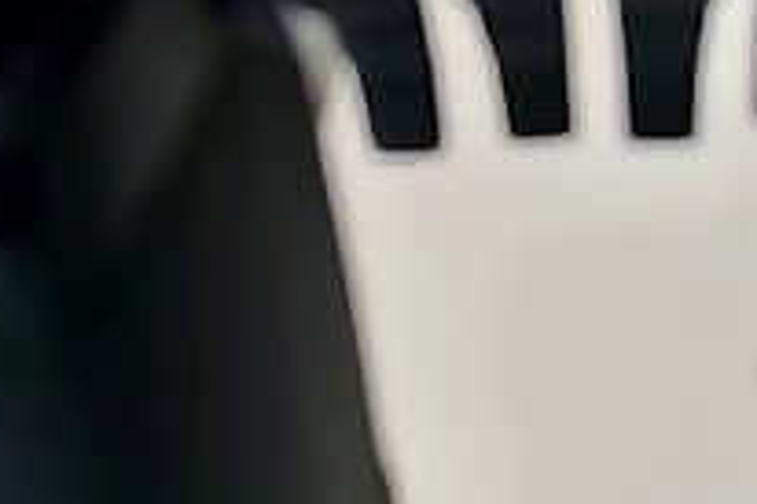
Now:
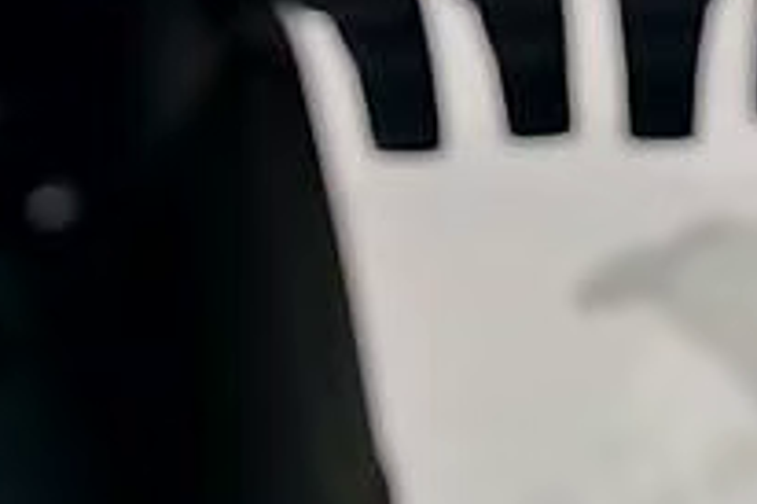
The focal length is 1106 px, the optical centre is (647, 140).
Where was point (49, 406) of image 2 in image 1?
on the gripper
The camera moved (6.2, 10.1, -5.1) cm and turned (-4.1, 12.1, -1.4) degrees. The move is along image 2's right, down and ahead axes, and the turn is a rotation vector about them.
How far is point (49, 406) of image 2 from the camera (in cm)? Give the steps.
Same point in image 1: it moves with the camera, so can't triangulate
Estimated depth ≈ 6.7 cm
